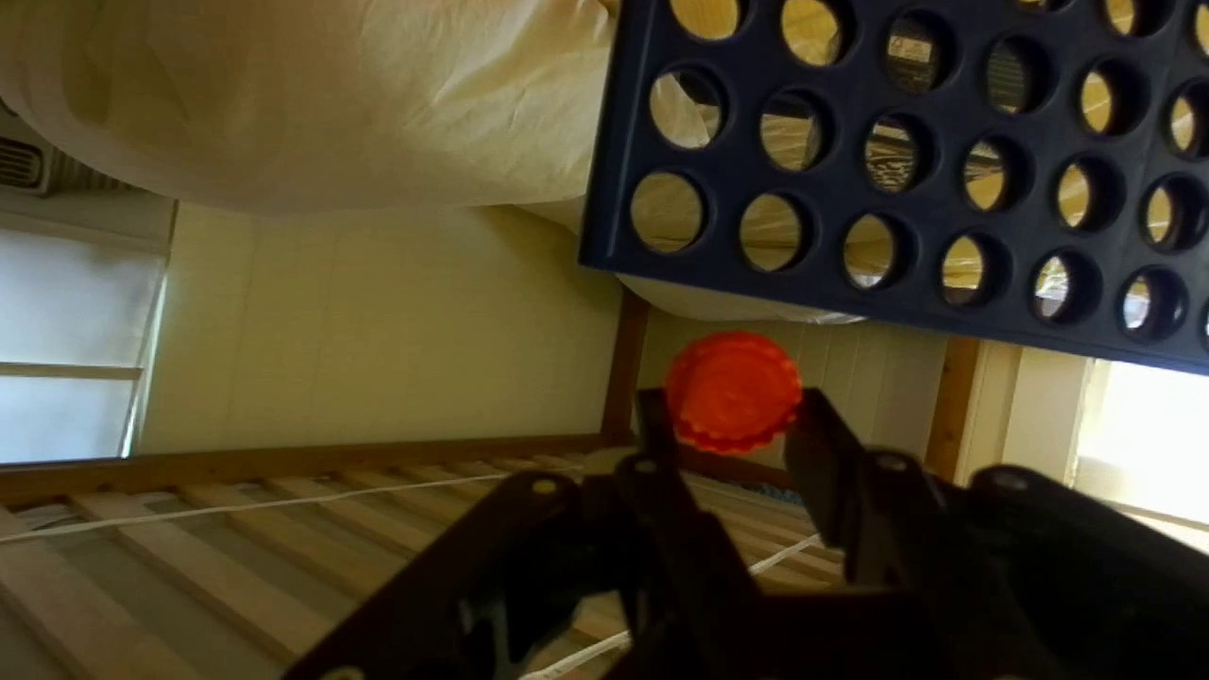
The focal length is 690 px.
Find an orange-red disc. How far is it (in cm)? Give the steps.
Pixel: (733, 387)
Edges: (666, 400), (801, 386)
Span in pixels = sqrt((801 - 666)^2 + (400 - 386)^2) = 136 px
Physical span ≈ 3.1 cm
Distance = focal length * physical span / span in pixels = 690 * 3.1 / 136 = 15.7 cm
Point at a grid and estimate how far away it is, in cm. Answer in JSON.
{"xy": [836, 193], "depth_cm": 21.7}
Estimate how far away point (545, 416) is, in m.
1.991
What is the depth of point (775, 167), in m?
0.212
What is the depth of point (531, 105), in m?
0.522
